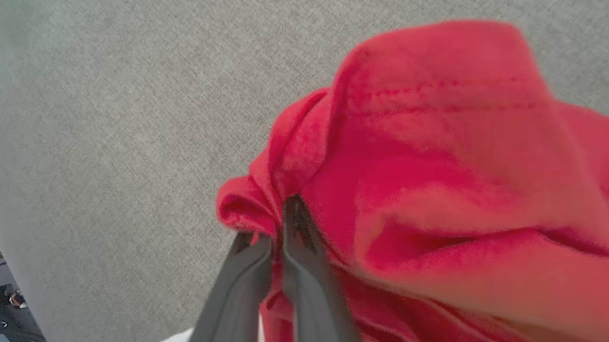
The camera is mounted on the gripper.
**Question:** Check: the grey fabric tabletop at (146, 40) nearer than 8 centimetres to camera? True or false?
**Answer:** false

